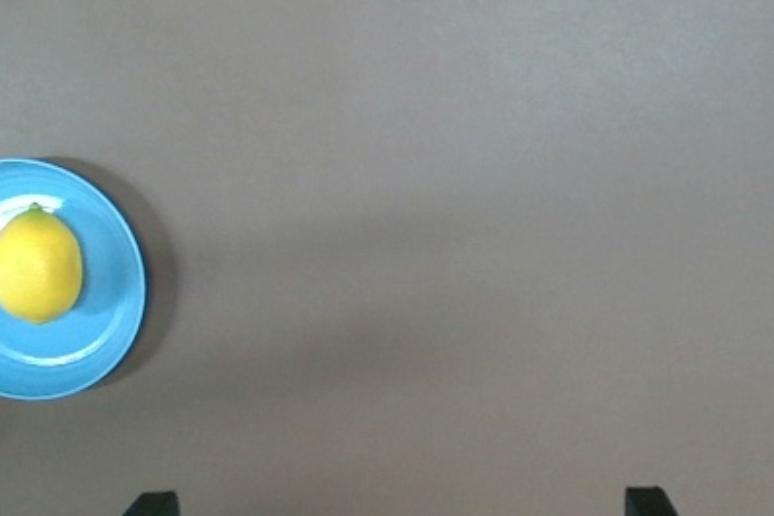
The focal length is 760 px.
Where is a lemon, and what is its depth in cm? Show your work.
Position in the image: (36, 256)
Opposite edges: (0, 231), (73, 304)
Apparent span = √((73 - 0)² + (304 - 231)²) = 103 px
Actual span ≈ 7.6 cm
Distance = focal length · actual span / apparent span = 760 · 7.6 / 103 = 56.1 cm
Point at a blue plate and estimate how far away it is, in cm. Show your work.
Position in the image: (6, 357)
Opposite edges: (24, 160), (24, 398)
Apparent span = 398 - 160 = 238 px
Actual span ≈ 19.6 cm
Distance = focal length · actual span / apparent span = 760 · 19.6 / 238 = 62.6 cm
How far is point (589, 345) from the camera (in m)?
0.621
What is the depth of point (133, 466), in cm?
64.7
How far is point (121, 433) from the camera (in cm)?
64.3
